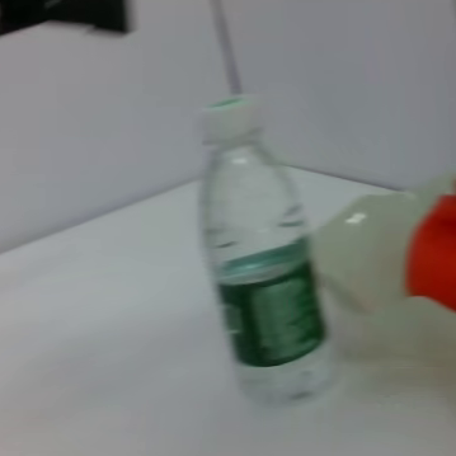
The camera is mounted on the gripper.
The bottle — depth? 41.7 centimeters
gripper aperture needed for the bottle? 5.6 centimeters
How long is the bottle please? 17.8 centimeters
